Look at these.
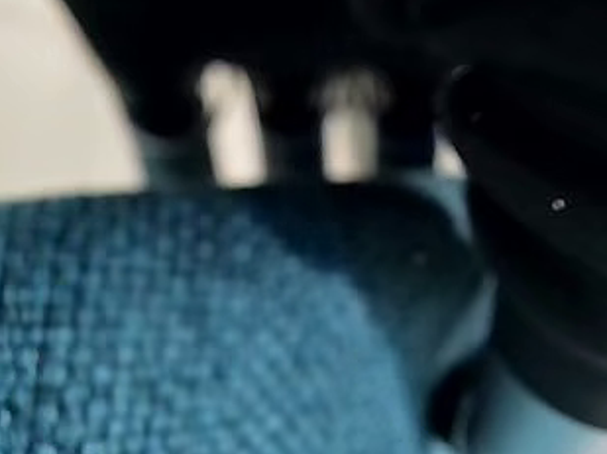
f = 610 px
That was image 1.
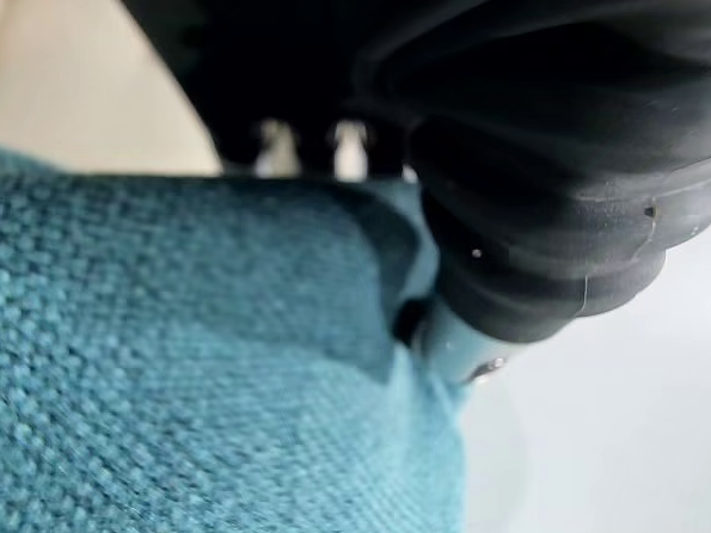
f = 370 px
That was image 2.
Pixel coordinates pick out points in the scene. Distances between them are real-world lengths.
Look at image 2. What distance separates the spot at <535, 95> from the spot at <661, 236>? Close to 3.3 cm.
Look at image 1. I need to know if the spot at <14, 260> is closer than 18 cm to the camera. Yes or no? Yes.
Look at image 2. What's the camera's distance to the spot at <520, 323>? The depth is 6.9 cm.
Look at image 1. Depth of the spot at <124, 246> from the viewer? The camera is 8.0 cm from the spot at <124, 246>.
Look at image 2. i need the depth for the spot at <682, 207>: 6.0 cm from the camera.
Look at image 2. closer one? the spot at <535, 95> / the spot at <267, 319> The spot at <535, 95>.
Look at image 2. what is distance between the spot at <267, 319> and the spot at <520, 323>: I get 5.0 cm.
